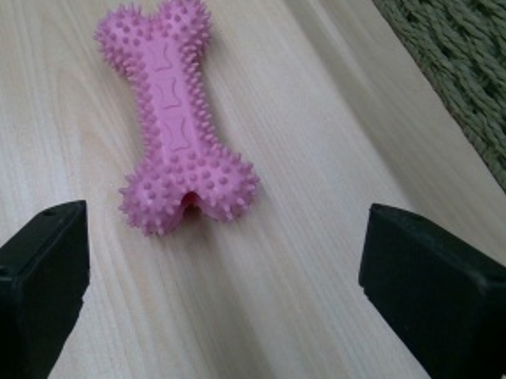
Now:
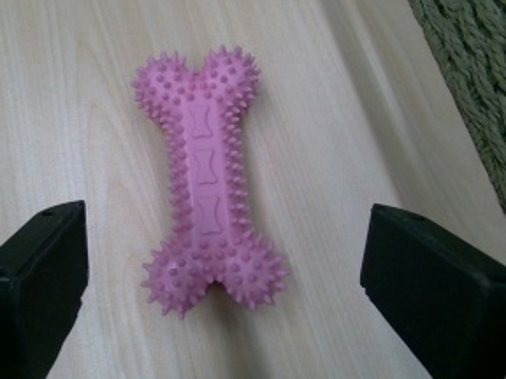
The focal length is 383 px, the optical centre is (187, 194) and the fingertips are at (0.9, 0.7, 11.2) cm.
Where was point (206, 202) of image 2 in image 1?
[172, 123]
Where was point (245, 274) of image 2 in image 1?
[215, 178]
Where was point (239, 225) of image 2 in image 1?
[206, 140]
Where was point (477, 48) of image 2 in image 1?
out of view
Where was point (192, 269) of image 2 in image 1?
[165, 181]
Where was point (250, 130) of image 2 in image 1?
[209, 72]
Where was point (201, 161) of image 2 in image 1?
[164, 89]
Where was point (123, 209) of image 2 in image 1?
[98, 157]
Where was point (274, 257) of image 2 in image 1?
[242, 163]
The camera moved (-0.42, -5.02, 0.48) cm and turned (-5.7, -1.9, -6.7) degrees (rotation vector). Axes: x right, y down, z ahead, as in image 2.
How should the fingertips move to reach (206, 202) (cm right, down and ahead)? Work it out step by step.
Same point in image 1: (172, 123)
Lens distortion: small
With the camera's turn undone = (172, 123) rotated by (5.7, 1.9, 6.7) degrees = (195, 82)
Shift in y = 82 - 202 = -120 px
Pixels from centre = 82 - 194 = -112 px
Depth = (focal length * move down - pixels from centre * move ahead) / shift = (383 * (-5.02) - (-112) * 0.48) / (-120) = (-1922.66 - (-53.76)) / (-120) = -1868.9 / (-120) = 15.6 cm
Right of the camera = (x - centre x) * depth / focal length = (206 - 187) * 15.6 / 383 = 0.8 cm
Down from the camera = (y - centre y) * depth / focal length = (202 - 194) * 15.6 / 383 = 0.3 cm
From the fingertips = (right, down, depth) - fingertips = (0.8, 0.3, 15.6) - (0.9, 0.7, 11.2) = (-0.1, -0.4, 4.4) cm
Between the fingers? no
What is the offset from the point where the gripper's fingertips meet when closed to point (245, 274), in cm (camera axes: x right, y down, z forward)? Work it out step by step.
Same point in image 1: (215, 178)
Lens distortion: small
With the camera's turn undone = (215, 178) rotated by (5.7, 1.9, 6.7) degrees = (232, 144)
Shift in y = 144 - 274 = -130 px
Pixels from centre = 144 - 194 = -50 px
Depth = (focal length * move down - pixels from centre * move ahead) / shift = (383 * (-5.02) - (-50) * 0.48) / (-130) = (-1922.66 - (-24)) / (-130) = -1898.66 / (-130) = 14.6 cm
Right of the camera = (x - centre x) * depth / focal length = (245 - 187) * 14.6 / 383 = 2.2 cm
Down from the camera = (y - centre y) * depth / focal length = (274 - 194) * 14.6 / 383 = 3.0 cm
From the fingertips = (right, down, depth) - fingertips = (2.2, 3.0, 14.6) - (0.9, 0.7, 11.2) = (1.3, 2.3, 3.4) cm
Between the fingers? no
